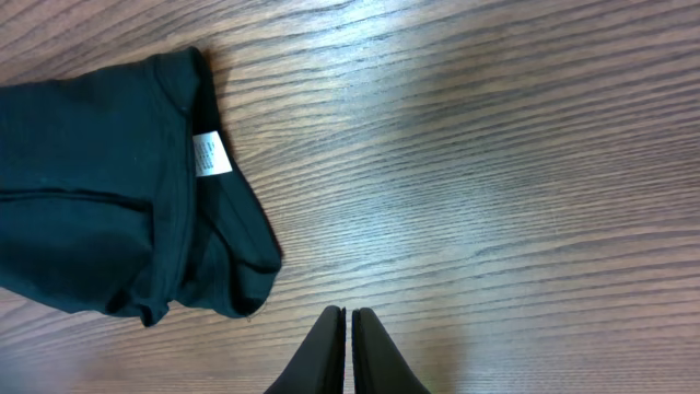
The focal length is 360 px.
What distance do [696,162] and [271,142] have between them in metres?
0.221

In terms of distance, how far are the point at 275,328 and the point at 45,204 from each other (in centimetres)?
19.0

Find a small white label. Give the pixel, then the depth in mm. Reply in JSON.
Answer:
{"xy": [210, 153], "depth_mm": 214}

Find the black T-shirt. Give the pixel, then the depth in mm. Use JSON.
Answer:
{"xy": [88, 175], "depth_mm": 229}

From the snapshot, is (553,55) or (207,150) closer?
(553,55)

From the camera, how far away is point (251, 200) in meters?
0.230

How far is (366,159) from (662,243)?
17.3cm

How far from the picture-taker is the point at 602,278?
21.5 cm

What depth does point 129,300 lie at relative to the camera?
26.0 cm

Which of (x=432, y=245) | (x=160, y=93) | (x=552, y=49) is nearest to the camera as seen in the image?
(x=552, y=49)

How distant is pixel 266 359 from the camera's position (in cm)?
31.2

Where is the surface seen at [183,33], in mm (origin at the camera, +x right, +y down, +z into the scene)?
(-88, -87, 189)

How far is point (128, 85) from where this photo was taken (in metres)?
0.197

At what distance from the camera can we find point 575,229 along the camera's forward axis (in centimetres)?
20.3

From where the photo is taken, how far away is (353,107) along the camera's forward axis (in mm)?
192

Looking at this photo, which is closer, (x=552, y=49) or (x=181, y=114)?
(x=552, y=49)

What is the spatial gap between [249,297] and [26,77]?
0.203 meters

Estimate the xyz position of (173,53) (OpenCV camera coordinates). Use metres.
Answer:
(-0.094, -0.077, 0.191)

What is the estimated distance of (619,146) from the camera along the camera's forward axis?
177 mm
